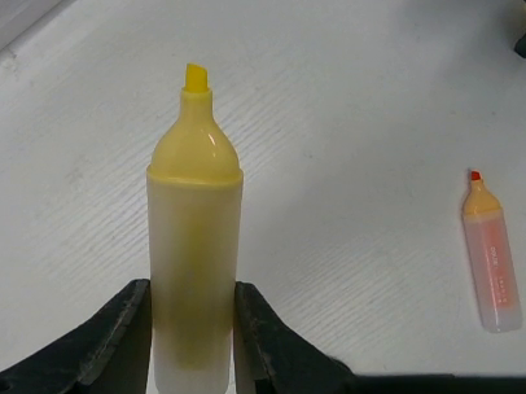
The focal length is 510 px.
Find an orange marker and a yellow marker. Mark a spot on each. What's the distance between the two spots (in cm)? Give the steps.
Orange marker: at (492, 267), depth ≈ 31.8 cm
Yellow marker: at (196, 176), depth ≈ 11.8 cm
Difference across the image ≈ 18.5 cm
Depth difference = 31.8 − 11.8 = 20.0 cm
Distance = √(difference across the image² + depth difference²) = √(18.5² + 20.0²) = 27.2 cm
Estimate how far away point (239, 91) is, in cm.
32.8
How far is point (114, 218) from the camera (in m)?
0.338
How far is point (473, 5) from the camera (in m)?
0.315
